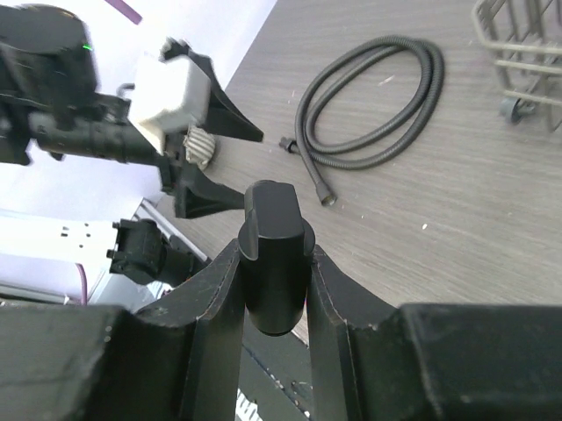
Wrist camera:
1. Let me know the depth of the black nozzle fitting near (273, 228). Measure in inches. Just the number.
3.9
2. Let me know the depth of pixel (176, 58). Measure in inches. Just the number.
9.1
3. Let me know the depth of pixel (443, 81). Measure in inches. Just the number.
17.1
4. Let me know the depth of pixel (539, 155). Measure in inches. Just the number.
13.2
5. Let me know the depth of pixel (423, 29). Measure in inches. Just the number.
19.3
